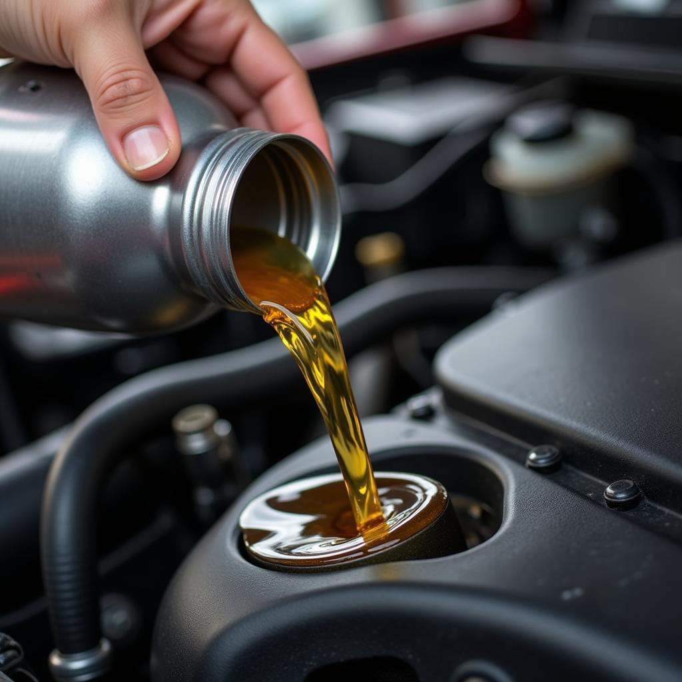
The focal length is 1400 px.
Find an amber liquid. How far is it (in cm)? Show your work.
Location: (310, 350)
Edges: (258, 230), (381, 525)
Apparent size = sqrt((381 - 258)**2 + (525 - 230)**2) = 320 px
True size ~ 15.1 cm
Distance from the camera = focal length * true size / apparent size = 1400 * 15.1 / 320 = 66.1 cm
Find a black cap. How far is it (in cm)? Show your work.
Location: (542, 121)
Edges: (505, 126), (573, 116)
Apparent size = sqrt((573 - 505)**2 + (126 - 116)**2) = 69 px
True size ~ 5.3 cm
Distance from the camera = focal length * true size / apparent size = 1400 * 5.3 / 69 = 107.5 cm
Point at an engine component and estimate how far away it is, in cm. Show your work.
Location: (556, 168)
Edges: (511, 225), (602, 112)
Apparent size = sqrt((602 - 511)**2 + (225 - 112)**2) = 145 px
True size ~ 11.1 cm
Distance from the camera = focal length * true size / apparent size = 1400 * 11.1 / 145 = 107.2 cm
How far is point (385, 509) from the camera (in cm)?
64.8
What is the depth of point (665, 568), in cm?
56.7
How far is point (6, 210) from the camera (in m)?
0.670
